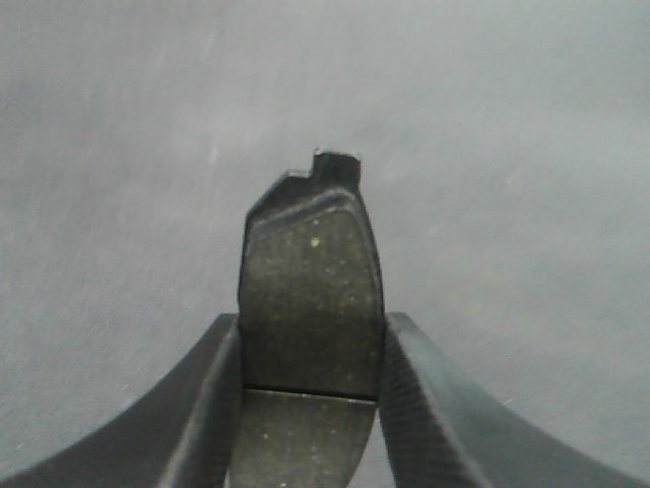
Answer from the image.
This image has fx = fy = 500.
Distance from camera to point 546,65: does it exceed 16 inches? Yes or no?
yes

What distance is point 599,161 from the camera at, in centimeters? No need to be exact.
48 centimeters

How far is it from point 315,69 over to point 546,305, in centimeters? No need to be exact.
31 centimeters

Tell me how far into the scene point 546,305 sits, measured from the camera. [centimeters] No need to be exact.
37 centimeters

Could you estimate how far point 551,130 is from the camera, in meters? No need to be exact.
0.50 meters

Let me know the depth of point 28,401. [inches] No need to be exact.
11 inches

